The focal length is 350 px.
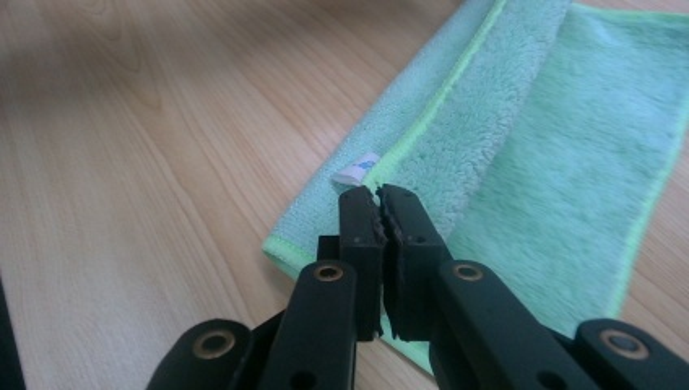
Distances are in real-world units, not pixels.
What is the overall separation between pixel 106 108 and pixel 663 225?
304 mm

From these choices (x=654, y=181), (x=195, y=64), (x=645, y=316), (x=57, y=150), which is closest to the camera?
(x=645, y=316)

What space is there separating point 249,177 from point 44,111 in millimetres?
143

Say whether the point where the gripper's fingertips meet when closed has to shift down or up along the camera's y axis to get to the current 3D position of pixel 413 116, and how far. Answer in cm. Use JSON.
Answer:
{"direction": "up", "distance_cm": 4.6}

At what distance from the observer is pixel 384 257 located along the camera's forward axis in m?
0.09

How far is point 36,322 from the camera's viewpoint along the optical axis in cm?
15.4

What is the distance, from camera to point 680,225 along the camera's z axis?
0.16m

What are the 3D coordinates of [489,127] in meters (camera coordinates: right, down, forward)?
(0.069, -0.032, 0.166)

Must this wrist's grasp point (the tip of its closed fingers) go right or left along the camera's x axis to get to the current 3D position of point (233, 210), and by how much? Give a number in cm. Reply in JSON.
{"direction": "left", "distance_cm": 6.4}

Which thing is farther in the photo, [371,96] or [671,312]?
[371,96]

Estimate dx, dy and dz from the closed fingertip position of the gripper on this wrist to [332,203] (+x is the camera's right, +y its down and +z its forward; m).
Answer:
(-0.014, -0.002, 0.042)

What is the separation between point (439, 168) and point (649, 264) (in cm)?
10.1

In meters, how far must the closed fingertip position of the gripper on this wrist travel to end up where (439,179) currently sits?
0.05

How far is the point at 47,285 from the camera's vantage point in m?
0.16

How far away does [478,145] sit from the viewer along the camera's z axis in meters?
0.16

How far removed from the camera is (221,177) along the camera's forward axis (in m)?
0.18

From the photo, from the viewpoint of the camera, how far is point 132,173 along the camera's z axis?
0.622 feet

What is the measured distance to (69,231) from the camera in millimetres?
174

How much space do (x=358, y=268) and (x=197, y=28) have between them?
23.9 centimetres

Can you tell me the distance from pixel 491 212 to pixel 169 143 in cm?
17.5

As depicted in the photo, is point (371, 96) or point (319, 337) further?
point (371, 96)

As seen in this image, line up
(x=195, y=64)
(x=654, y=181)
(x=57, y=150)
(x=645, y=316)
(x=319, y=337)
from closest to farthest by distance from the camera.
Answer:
(x=319, y=337), (x=645, y=316), (x=654, y=181), (x=57, y=150), (x=195, y=64)

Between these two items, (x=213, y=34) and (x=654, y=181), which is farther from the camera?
(x=213, y=34)

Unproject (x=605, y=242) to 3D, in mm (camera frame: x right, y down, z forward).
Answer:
(118, 22, 159)

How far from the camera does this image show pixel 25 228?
0.580 feet

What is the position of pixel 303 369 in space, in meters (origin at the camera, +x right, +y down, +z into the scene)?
(-0.006, 0.025, 0.050)
